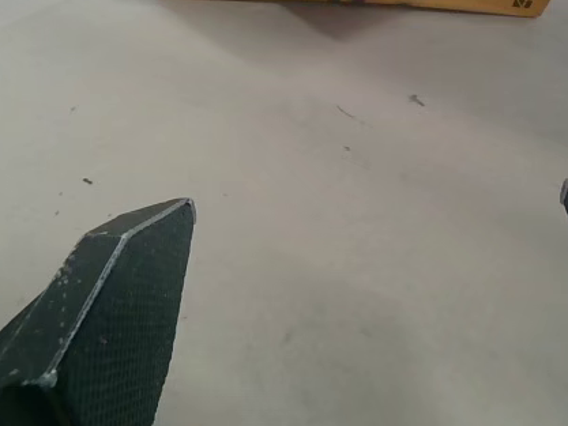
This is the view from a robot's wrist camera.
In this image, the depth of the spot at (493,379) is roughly 0.145 metres.
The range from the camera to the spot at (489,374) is 0.146 metres.
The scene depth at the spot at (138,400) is 0.077 metres.
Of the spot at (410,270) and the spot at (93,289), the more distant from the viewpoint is the spot at (410,270).
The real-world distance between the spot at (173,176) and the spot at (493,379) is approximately 0.118 metres.
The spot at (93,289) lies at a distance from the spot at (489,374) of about 0.117 metres.
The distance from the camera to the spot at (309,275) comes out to 0.163 metres.
